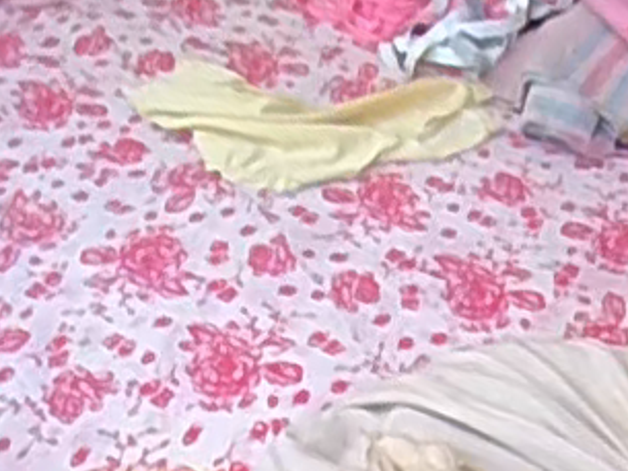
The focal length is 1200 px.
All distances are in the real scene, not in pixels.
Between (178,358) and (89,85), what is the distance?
32.3 centimetres

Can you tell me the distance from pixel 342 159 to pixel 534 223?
0.499 ft

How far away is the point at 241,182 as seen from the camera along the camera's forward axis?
0.889 meters

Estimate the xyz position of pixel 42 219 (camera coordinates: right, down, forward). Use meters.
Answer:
(-0.195, -0.012, 0.868)

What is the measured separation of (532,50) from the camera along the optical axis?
3.239 feet

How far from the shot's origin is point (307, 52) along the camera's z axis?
1.042 m

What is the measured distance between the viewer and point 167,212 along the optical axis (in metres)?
0.864

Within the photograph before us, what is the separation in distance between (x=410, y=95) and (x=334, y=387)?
0.296 meters

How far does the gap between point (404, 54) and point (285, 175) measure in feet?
0.644

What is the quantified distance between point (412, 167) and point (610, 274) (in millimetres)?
171

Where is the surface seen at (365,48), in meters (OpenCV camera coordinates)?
(0.045, -0.163, 1.039)

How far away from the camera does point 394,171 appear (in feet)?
2.983

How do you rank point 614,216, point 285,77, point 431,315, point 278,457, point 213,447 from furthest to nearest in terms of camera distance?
point 285,77, point 614,216, point 431,315, point 213,447, point 278,457

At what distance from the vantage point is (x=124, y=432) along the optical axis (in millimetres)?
728

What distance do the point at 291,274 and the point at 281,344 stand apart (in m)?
0.067

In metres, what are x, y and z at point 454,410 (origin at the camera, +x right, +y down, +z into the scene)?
(0.068, 0.085, 0.583)

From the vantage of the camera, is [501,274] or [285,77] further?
[285,77]

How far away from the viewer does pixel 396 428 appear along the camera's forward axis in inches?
23.37

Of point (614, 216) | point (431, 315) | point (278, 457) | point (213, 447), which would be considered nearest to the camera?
point (278, 457)

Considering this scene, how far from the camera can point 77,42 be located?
41.51 inches

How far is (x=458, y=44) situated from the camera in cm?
102.2

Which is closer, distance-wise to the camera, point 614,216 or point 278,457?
point 278,457

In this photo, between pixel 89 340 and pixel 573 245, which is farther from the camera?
pixel 573 245
